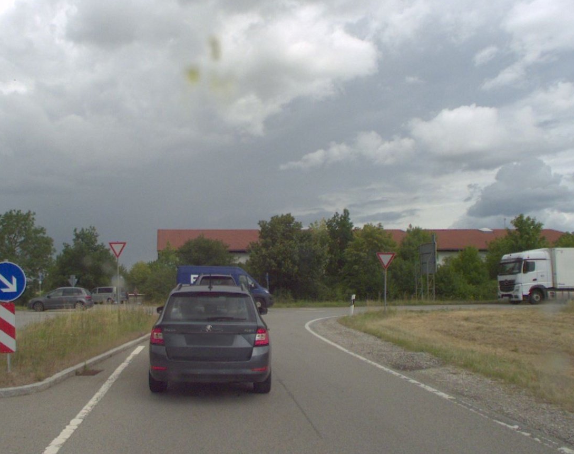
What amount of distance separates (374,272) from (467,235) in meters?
35.0

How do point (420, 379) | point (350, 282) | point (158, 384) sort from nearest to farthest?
1. point (158, 384)
2. point (420, 379)
3. point (350, 282)

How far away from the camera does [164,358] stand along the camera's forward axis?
596cm

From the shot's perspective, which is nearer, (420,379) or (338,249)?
(420,379)

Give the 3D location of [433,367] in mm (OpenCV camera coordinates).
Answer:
(2514, 2487, 9494)

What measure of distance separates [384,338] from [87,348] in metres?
7.88

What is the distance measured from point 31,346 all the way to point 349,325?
1126 cm

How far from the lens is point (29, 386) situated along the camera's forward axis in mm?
6228

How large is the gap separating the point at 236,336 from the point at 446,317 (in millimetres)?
17383

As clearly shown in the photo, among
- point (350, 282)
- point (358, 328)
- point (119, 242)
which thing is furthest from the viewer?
point (350, 282)

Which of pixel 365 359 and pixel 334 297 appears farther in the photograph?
pixel 334 297

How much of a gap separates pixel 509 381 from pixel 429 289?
42460 millimetres

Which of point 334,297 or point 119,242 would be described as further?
point 334,297

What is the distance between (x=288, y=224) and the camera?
4867 centimetres

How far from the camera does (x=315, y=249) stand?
46901 mm

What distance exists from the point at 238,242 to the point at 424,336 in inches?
2068

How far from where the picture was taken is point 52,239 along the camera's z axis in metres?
44.2

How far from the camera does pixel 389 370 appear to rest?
8876mm

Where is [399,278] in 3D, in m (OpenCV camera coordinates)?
(9.95, 4.76, 49.43)

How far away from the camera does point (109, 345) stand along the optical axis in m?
9.92

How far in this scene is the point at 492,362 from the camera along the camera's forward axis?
10105 millimetres

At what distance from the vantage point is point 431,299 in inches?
1663

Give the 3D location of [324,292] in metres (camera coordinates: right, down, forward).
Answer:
(3.32, 6.35, 50.65)
